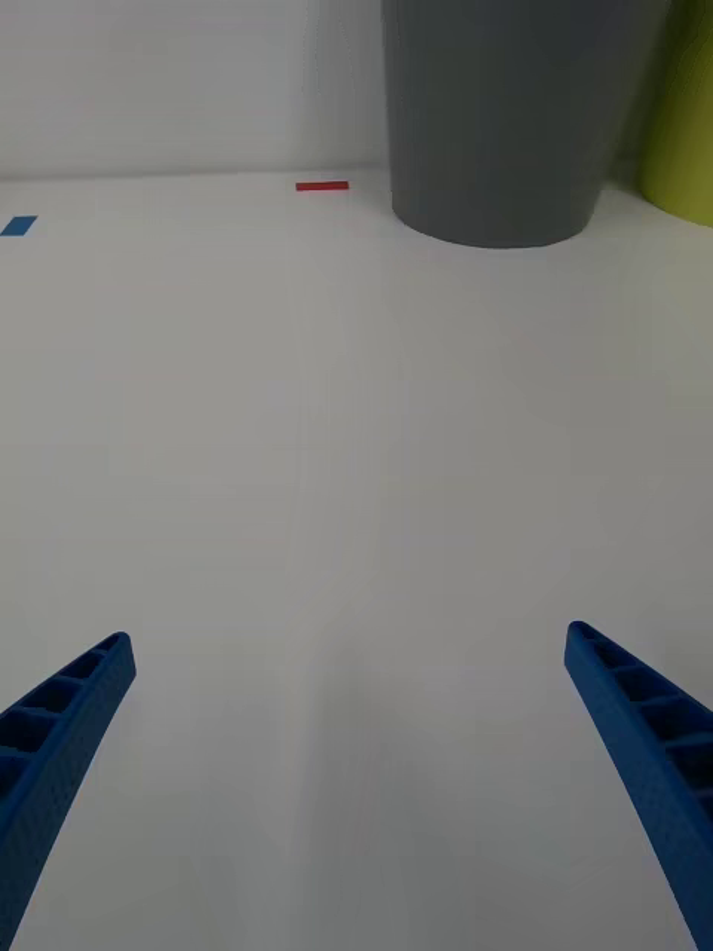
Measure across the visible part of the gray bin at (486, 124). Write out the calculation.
True span ≈ 15.3 cm
Edge pixels: (389, 123), (621, 123)
Span in the image = 621 - 389 = 232 px
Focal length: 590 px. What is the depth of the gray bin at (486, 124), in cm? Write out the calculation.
Depth = focal length * true span / span in the image = 590 * 15.3 / 232 = 38.9 cm
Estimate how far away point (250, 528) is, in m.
0.236
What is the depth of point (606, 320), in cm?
34.6
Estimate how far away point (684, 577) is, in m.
0.217
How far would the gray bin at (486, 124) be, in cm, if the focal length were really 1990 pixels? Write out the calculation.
Depth = focal length * true span / span in the image = 1990 * 15.3 / 232 = 131.2 cm
